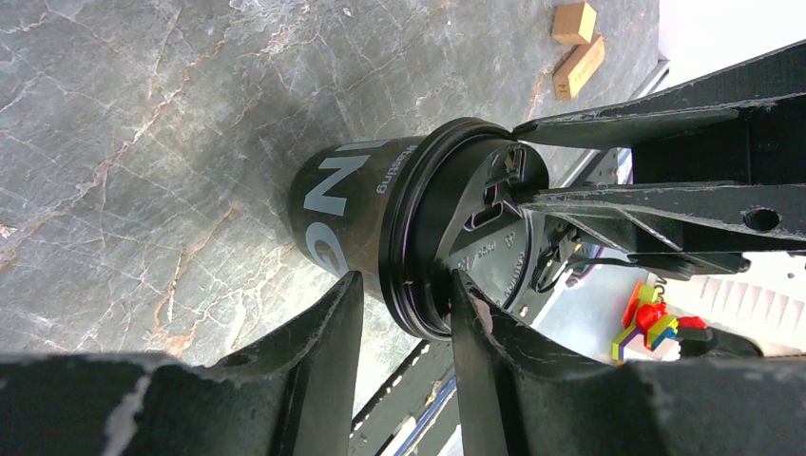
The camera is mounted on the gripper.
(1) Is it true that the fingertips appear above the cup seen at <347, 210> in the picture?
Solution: no
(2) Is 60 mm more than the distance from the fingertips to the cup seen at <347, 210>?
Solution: yes
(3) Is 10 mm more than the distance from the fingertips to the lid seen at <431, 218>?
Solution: no
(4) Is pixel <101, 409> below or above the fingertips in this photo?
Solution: below
